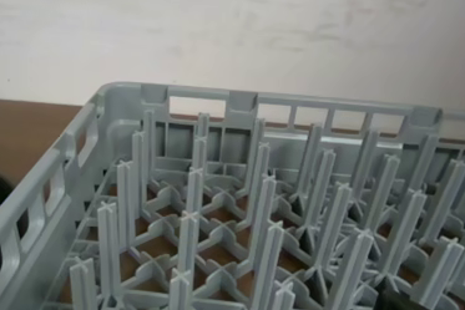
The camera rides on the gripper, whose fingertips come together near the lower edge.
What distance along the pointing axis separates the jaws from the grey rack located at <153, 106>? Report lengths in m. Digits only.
0.350

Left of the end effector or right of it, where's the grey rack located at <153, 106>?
left

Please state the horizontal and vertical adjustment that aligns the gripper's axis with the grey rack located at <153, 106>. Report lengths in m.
left by 0.026 and down by 0.057

